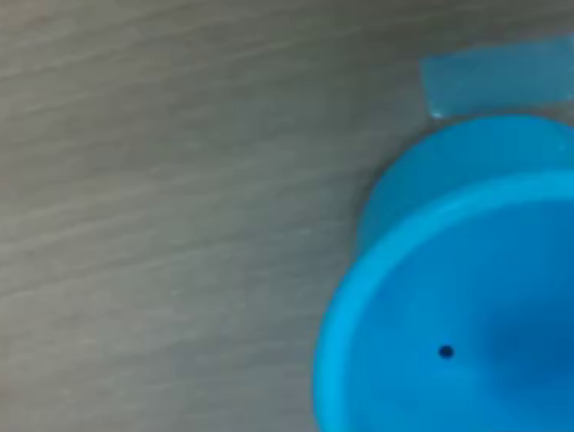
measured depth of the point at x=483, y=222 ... 26cm
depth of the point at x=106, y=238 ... 28cm
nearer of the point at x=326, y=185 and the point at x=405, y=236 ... the point at x=405, y=236
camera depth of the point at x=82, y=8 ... 26cm
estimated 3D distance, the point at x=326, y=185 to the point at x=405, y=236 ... 8cm
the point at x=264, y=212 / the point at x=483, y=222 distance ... 6cm
